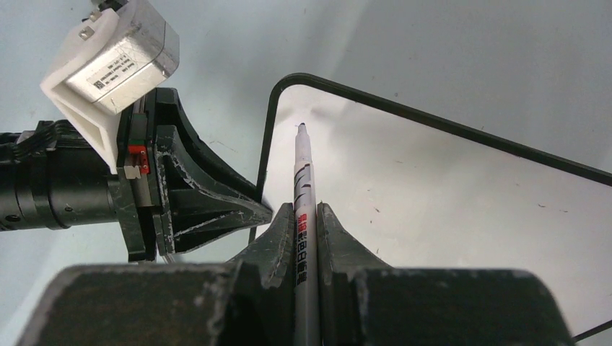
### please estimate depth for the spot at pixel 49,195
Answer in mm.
168 millimetres

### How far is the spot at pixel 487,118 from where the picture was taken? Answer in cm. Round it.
35 centimetres

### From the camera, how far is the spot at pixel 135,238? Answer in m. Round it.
0.18 metres

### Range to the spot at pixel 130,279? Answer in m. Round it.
0.03 metres

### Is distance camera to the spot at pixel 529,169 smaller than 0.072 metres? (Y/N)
N

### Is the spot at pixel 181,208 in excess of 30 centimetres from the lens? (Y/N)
N

